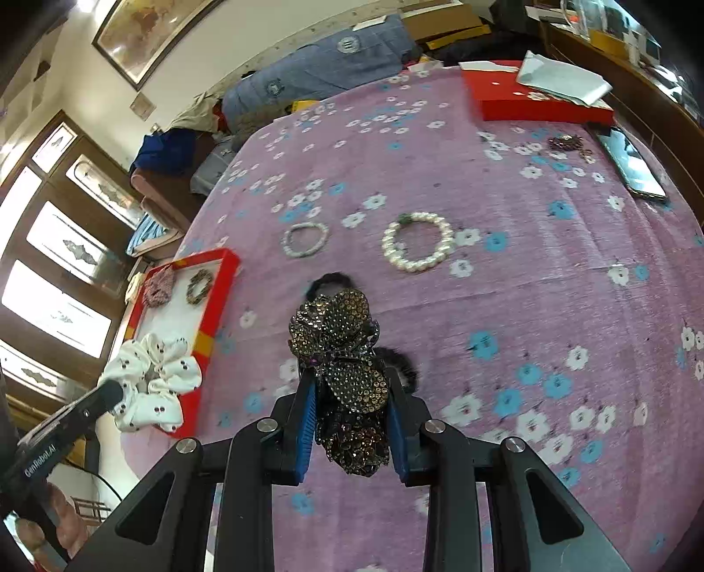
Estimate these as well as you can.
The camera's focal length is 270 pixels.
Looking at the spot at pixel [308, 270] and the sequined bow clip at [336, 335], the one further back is the spot at pixel [308, 270].
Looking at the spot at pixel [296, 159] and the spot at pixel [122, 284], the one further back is the spot at pixel [122, 284].
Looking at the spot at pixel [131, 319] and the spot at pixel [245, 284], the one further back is the spot at pixel [131, 319].
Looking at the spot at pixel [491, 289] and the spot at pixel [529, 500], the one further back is the spot at pixel [491, 289].
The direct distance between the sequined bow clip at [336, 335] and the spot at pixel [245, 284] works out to 26 centimetres.
